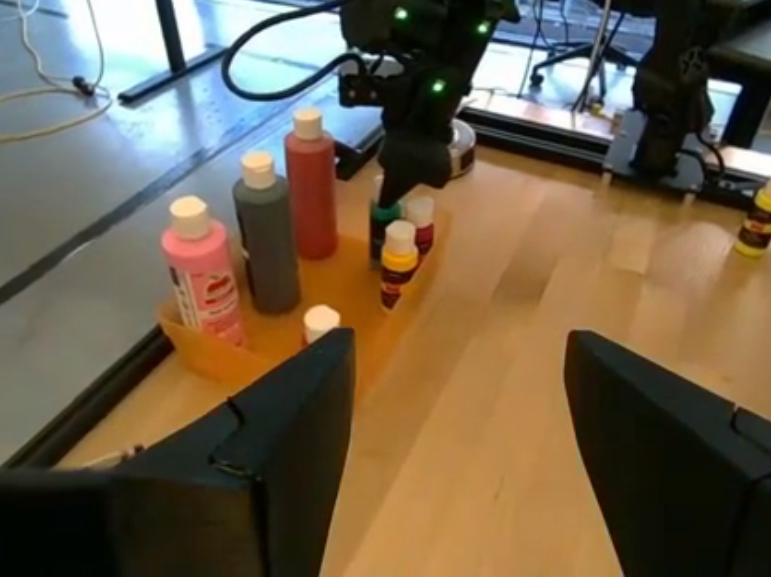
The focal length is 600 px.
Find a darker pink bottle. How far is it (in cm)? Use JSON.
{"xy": [196, 247], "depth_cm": 45.5}
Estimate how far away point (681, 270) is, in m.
0.667
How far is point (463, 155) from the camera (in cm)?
79.6
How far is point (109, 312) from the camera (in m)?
1.746
